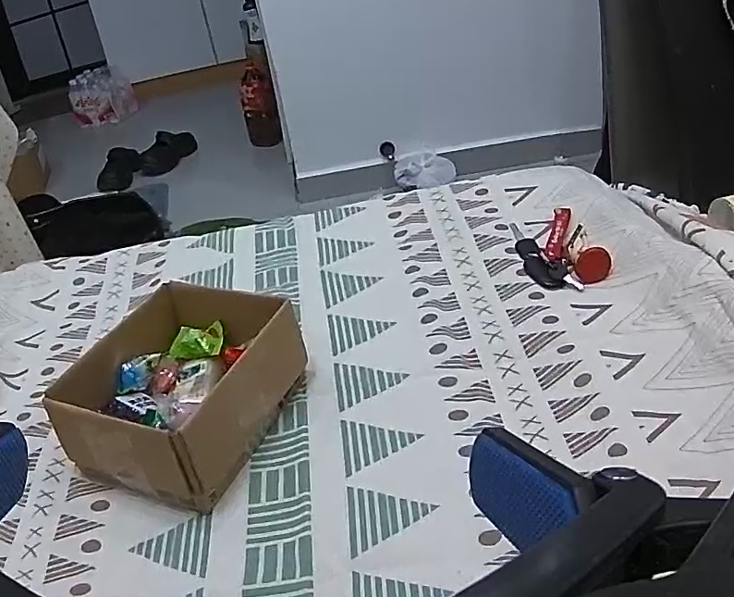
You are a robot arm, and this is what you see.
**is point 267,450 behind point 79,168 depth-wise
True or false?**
False

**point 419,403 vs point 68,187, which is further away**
Point 68,187

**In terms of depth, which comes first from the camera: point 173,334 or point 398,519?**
Point 398,519

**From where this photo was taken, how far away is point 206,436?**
53.2cm

